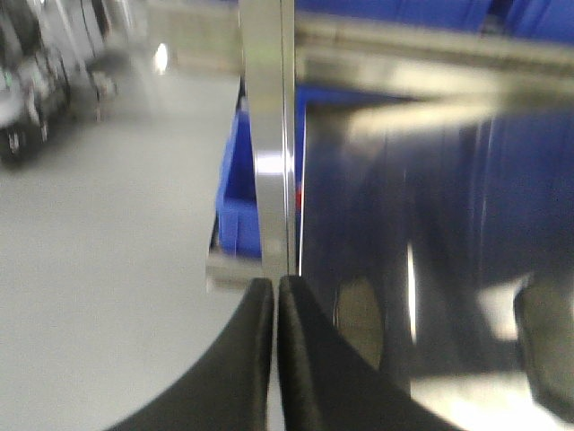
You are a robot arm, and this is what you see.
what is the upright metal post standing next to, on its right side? a dark, shiny surface
Quick sanity check: the spot at (356, 329) more than 190 millimetres out from the camera? Answer yes or no. yes
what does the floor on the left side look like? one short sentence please it's a plain, smooth grey floor.
Depth to the upright steel post at (267, 135), please. Roughly is fine. Spell it out. six hundred twenty-nine millimetres
Length of the straight line joining the upright steel post at (267, 135) and the spot at (115, 224)? Roughly is fine. Spell it out. one thousand forty-eight millimetres
From the camera, how far is the spot at (421, 414)? Roughly is fine. Spell it out. sixty-three millimetres
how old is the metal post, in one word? unknown
